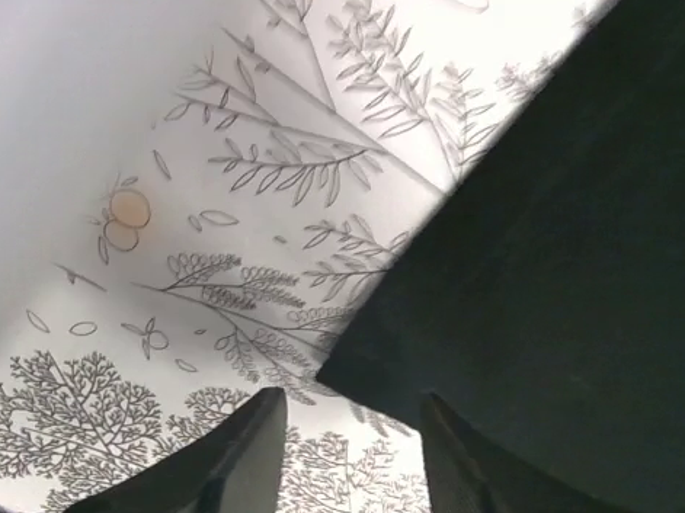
> State the lateral offset of the black cloth at (613, 300) with respect to the gripper tips.
1. 7cm to the right
2. 7cm to the left
1
> remaining end effector advance to the black cloth at (613, 300)?
1. 1cm
2. 3cm
2
